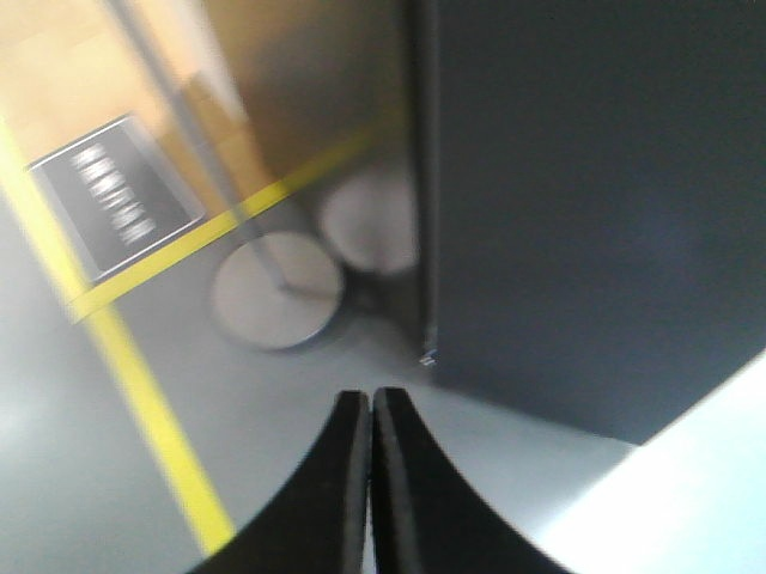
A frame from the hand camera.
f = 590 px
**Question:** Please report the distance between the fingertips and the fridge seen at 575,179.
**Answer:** 16.7 inches

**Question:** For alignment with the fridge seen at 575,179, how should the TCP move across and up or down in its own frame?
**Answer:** right 7.3 inches, down 1.8 inches

